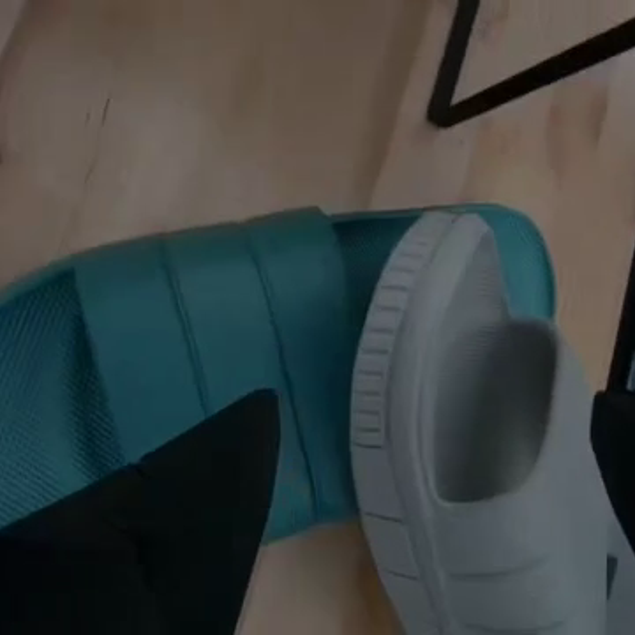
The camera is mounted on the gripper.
To bring the black frame bar @ <461, 112> to the middle of the view, should the image content be dragged right or left? left
Going left to right through the image, is the teal slide @ <175, 320> the first of the black frame bar @ <461, 112> and the teal slide @ <175, 320> you would count? yes
If the items were listed from top to bottom as they appear in the image, would the black frame bar @ <461, 112> come before the teal slide @ <175, 320>? yes
Suppose a sound pulse were emitted from the camera. Which would it hit later, the black frame bar @ <461, 112> or the teal slide @ <175, 320>? the black frame bar
Taking the gripper as zero, is the teal slide @ <175, 320>'s sideways error toward the camera's left or right? left
